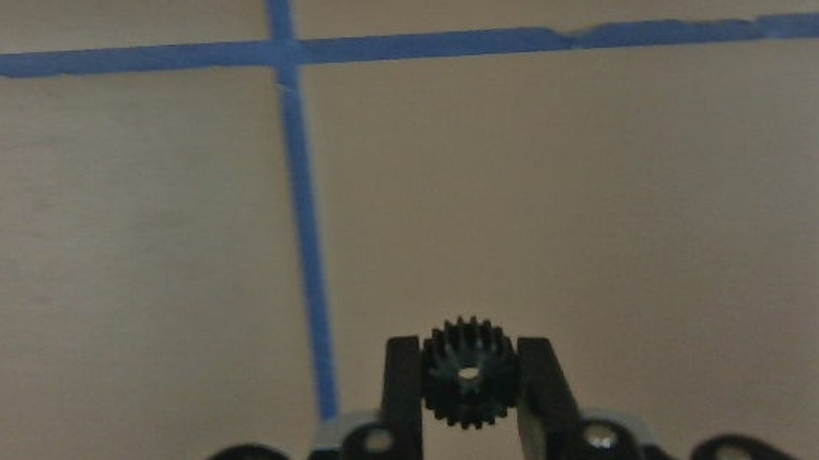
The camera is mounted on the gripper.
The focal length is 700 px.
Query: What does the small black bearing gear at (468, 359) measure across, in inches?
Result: Edge to edge, the small black bearing gear at (468, 359) spans 0.7 in.
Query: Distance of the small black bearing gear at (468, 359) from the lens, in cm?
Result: In this image, the depth of the small black bearing gear at (468, 359) is roughly 14.3 cm.
